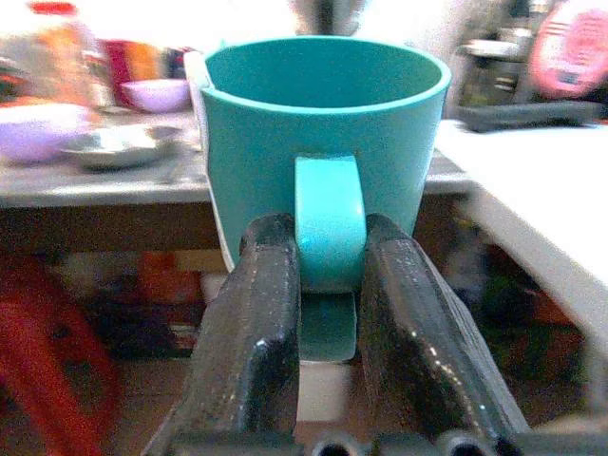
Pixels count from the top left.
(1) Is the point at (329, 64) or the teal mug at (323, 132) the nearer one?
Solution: teal mug at (323, 132)
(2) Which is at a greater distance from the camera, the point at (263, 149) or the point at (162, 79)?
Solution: point at (162, 79)
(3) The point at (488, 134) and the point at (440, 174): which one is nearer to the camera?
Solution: point at (440, 174)
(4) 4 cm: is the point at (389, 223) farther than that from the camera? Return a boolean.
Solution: True
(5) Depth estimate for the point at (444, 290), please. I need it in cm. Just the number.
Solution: 6.5
